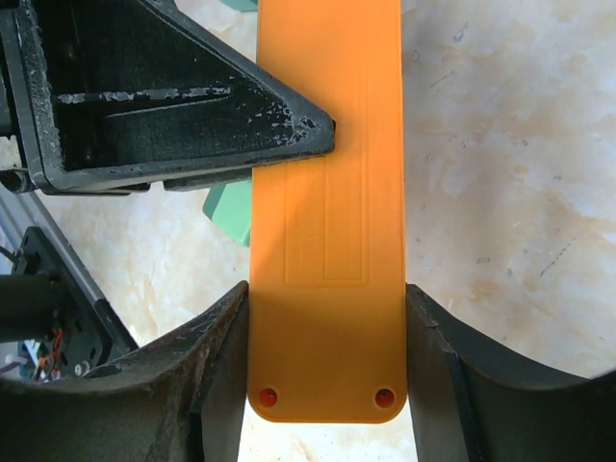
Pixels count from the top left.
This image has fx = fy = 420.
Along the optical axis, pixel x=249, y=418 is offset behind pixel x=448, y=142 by 69 mm.
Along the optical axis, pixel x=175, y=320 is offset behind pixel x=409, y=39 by 106 mm.
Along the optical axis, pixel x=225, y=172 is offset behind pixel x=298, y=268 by 45 mm.
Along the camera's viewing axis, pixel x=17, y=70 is 120 mm out.
